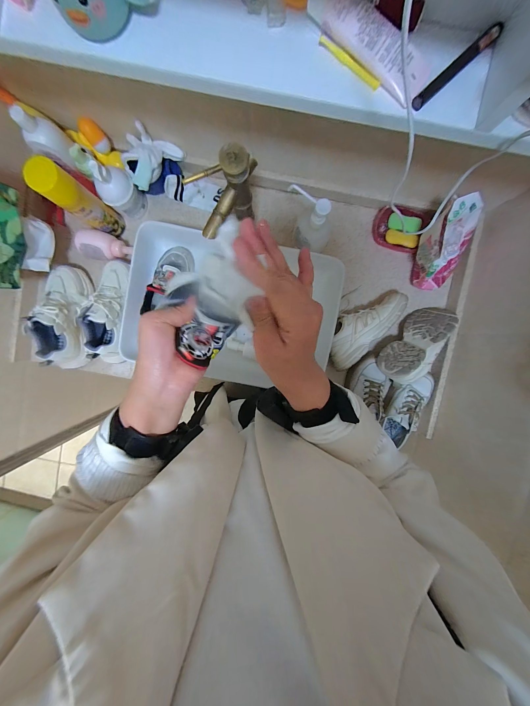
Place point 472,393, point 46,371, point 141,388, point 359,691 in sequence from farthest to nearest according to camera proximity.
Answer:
1. point 46,371
2. point 472,393
3. point 141,388
4. point 359,691

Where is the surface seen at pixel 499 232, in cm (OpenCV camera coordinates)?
(52.4, -26.9, 55.1)

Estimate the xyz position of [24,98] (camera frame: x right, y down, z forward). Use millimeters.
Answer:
(-498, -529, 511)

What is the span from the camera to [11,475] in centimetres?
137.1

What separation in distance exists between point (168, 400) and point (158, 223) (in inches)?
19.56

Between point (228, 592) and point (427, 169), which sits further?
point (427, 169)

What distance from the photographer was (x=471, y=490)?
557 mm

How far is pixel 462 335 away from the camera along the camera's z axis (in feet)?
2.020

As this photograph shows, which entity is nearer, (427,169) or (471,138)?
(471,138)

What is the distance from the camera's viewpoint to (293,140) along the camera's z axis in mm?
532

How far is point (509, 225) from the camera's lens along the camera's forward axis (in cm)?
53.1

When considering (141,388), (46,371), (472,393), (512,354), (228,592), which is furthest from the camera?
(46,371)

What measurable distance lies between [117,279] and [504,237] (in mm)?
899

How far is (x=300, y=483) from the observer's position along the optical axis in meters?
0.227

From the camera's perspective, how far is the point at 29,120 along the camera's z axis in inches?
18.82

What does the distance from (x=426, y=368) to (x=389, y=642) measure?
600mm

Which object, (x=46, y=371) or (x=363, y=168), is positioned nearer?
(x=363, y=168)

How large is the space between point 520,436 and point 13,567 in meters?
0.710

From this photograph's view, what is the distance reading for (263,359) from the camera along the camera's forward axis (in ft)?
0.748

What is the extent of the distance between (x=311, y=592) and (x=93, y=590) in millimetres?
135

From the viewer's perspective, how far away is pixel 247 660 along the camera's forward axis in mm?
135

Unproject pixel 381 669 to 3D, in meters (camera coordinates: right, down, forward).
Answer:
(0.060, 0.163, 0.127)

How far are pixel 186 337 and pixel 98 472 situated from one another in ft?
0.550
